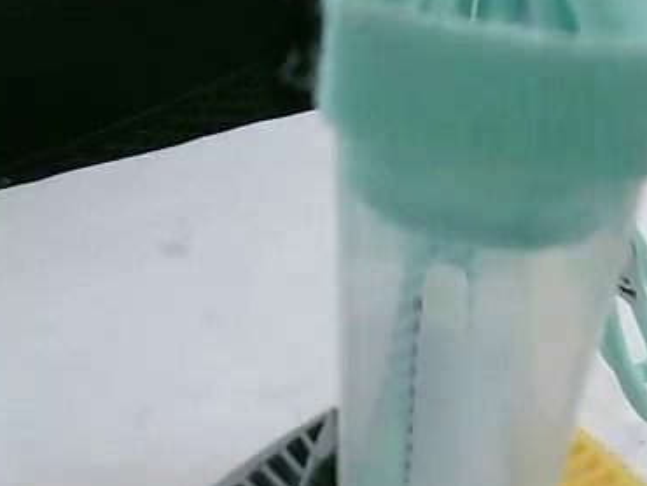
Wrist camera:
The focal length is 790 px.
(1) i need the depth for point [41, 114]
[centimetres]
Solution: It's about 62.6 cm away.
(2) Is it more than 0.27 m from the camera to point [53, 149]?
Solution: yes
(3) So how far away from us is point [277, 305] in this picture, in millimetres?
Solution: It's about 356 mm away.
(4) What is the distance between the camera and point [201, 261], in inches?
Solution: Point [201, 261] sits about 15.2 in away.
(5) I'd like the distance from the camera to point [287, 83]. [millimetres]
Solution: It's roughly 717 mm from the lens.
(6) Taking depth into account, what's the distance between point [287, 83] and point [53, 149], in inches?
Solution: My estimate is 8.0 in.
